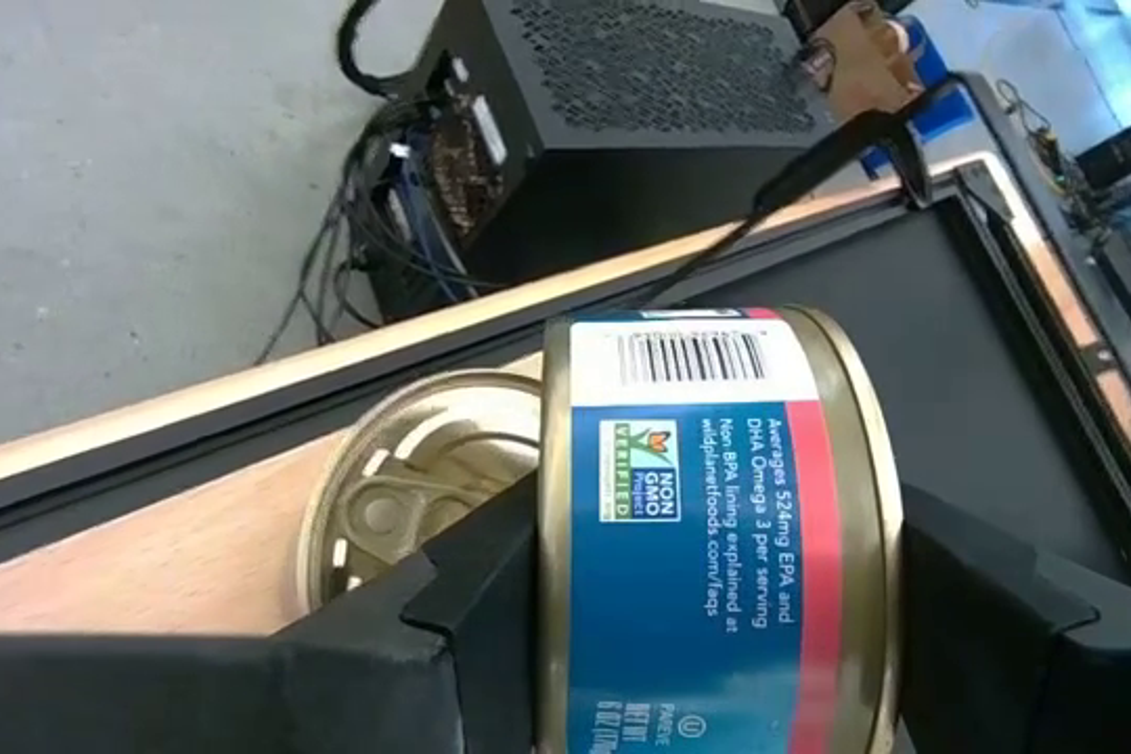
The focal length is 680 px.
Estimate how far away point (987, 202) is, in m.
0.561
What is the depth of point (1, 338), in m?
0.847
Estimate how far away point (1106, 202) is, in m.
3.365
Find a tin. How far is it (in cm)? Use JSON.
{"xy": [723, 501], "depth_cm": 8.1}
